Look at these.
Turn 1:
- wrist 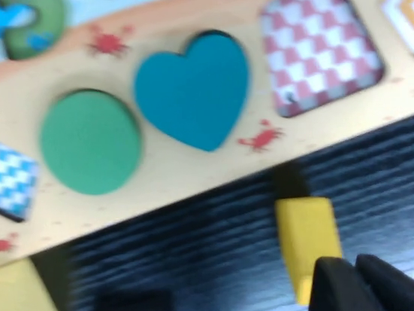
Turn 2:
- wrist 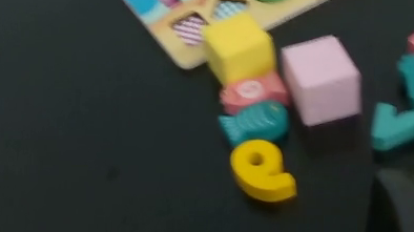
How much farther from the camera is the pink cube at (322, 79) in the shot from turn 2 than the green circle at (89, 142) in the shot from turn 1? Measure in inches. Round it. 9 inches
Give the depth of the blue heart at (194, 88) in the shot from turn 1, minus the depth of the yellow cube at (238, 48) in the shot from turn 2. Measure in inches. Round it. -11 inches
